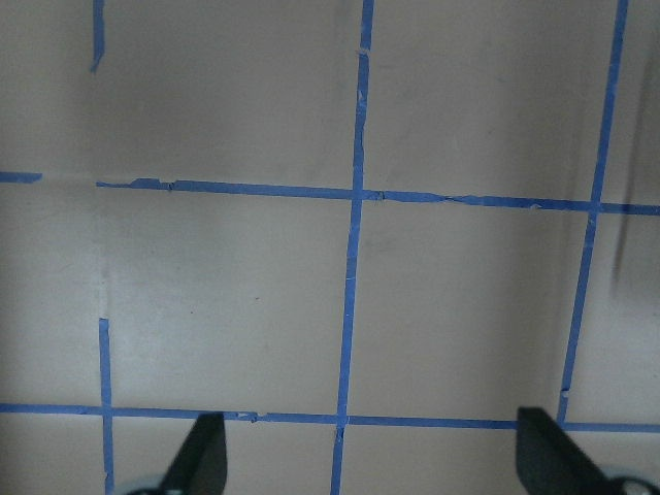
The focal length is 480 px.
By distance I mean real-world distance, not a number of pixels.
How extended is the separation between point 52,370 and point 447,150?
45.7 cm

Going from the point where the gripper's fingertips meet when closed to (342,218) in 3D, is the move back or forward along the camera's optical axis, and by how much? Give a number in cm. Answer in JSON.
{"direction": "forward", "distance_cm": 31.0}

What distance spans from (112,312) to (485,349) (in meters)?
0.383

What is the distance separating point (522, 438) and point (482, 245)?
13.98 inches

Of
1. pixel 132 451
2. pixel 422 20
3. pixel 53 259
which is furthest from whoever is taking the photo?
pixel 132 451

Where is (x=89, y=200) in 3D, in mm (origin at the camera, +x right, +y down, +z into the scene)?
(-237, -42, 458)

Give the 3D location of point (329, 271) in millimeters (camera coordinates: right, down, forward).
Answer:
(-7, 28, 479)

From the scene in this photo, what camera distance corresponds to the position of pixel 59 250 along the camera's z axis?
0.466 meters

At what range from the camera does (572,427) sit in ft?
1.706

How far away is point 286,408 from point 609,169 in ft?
1.341

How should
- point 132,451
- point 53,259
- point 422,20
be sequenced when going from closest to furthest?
point 422,20 → point 53,259 → point 132,451

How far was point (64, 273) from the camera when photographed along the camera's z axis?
1.543 feet

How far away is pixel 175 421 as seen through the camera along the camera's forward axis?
50.3 cm

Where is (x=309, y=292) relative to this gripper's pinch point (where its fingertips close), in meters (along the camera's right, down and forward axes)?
(-0.037, -0.011, 0.322)

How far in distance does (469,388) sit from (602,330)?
0.498 ft

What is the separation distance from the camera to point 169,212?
0.463 m

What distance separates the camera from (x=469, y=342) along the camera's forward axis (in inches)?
19.59

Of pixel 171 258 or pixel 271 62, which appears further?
pixel 171 258

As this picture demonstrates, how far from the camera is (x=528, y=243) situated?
480 millimetres

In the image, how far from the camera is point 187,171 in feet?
1.496

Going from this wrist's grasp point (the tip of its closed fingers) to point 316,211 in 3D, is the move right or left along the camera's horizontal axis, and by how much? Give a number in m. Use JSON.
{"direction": "left", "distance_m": 0.030}

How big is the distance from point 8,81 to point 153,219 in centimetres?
17.8

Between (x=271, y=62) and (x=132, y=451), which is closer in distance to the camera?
(x=271, y=62)

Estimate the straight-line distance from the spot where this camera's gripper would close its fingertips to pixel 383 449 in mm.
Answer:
395

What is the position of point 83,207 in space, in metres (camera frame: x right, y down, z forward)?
(-0.244, -0.035, 0.459)

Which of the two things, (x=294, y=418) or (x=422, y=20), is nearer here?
(x=422, y=20)

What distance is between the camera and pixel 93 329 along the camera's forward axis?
0.482 m
